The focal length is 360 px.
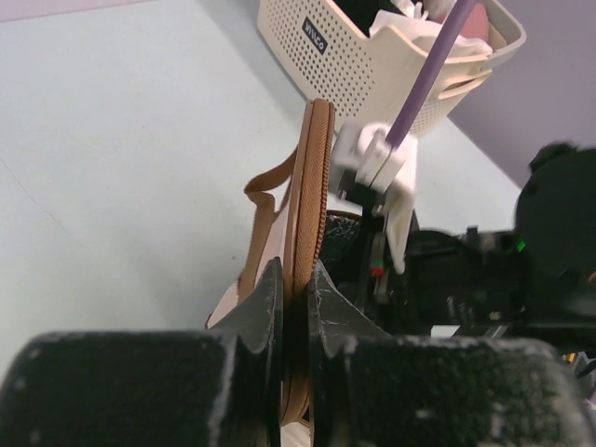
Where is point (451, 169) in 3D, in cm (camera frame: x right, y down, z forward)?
(26.3, -10.1, 63.7)

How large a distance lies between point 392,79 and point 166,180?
31.1 cm

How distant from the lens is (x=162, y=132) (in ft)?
1.590

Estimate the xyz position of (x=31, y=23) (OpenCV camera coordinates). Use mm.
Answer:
(-374, -280, 500)

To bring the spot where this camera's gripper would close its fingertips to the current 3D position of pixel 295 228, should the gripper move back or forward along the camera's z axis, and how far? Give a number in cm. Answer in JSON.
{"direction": "back", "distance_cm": 2.8}

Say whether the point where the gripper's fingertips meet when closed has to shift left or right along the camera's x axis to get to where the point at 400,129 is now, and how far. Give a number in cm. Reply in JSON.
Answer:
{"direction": "right", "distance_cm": 5.2}

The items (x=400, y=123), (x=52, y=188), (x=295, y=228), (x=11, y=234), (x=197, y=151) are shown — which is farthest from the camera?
(x=197, y=151)

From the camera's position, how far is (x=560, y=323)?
18.7 centimetres

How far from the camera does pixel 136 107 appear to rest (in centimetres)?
49.1

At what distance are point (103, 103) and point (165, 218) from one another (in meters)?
0.188

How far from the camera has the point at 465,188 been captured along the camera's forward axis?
624mm

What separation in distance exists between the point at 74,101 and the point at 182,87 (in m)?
0.142

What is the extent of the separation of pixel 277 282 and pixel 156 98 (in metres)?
0.482

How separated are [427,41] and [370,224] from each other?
0.347m

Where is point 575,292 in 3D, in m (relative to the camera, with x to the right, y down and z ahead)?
(0.127, 0.031, 0.166)

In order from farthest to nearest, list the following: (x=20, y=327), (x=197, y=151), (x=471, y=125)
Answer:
(x=471, y=125)
(x=197, y=151)
(x=20, y=327)

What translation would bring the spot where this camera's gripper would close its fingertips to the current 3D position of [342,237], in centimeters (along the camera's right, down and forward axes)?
(3.5, -0.9, 14.2)

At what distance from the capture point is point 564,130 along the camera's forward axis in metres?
0.637

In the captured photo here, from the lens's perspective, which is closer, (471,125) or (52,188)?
(52,188)

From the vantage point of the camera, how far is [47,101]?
17.84 inches

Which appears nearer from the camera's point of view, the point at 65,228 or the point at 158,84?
the point at 65,228

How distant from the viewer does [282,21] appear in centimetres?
56.7

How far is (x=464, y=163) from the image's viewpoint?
2.150ft

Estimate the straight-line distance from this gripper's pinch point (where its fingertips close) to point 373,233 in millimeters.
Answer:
122

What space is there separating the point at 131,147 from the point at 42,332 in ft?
0.775

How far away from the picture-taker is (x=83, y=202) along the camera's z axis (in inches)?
16.06
